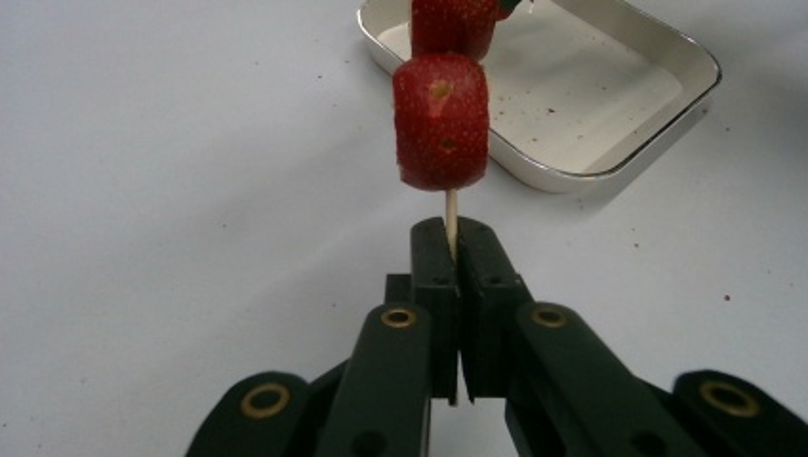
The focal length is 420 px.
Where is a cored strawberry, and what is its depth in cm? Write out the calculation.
Location: (439, 80)
Endpoints: (438, 53), (445, 188)
Span in the image = √((445 − 438)² + (188 − 53)²) = 135 px
Real span ≈ 2.6 cm
Distance = focal length × real span ÷ span in the image = 420 × 2.6 ÷ 135 = 8.1 cm
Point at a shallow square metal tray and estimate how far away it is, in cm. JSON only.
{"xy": [605, 80], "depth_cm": 22.2}
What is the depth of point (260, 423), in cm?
5.3
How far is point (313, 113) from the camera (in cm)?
18.8
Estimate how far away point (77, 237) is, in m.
0.14
